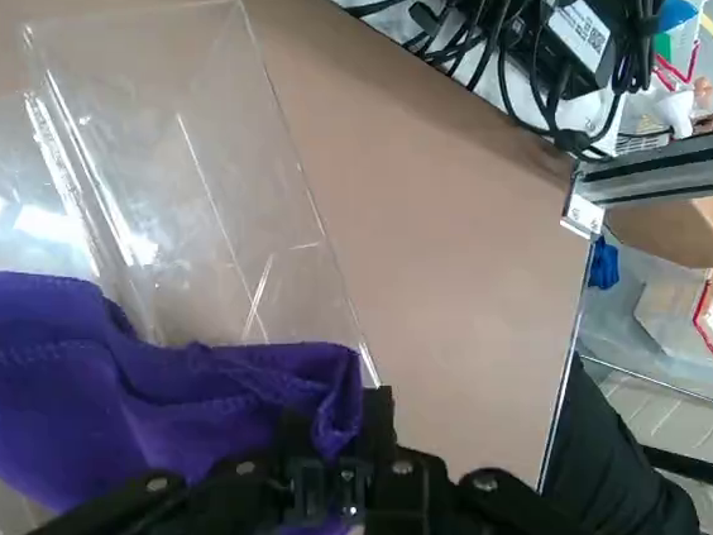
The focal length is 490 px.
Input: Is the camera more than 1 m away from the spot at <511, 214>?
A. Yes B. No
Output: B. No
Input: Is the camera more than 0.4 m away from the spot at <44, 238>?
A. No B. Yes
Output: A. No
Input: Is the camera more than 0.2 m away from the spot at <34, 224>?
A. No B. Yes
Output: B. Yes
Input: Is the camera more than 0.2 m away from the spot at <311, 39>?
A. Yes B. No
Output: A. Yes
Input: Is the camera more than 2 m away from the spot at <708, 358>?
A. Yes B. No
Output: B. No
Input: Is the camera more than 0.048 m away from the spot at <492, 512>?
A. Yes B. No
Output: A. Yes
